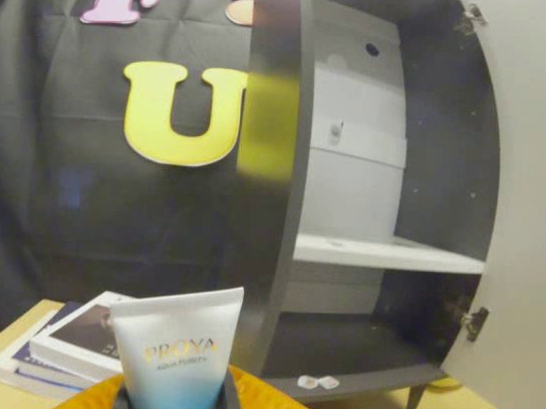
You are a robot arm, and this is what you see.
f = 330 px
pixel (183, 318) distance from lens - 3.6 in
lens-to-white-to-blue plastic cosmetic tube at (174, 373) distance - 3.5 in
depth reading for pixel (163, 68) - 22.7 in
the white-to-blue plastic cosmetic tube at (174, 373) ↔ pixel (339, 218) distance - 13.0 in
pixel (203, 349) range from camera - 3.8 in
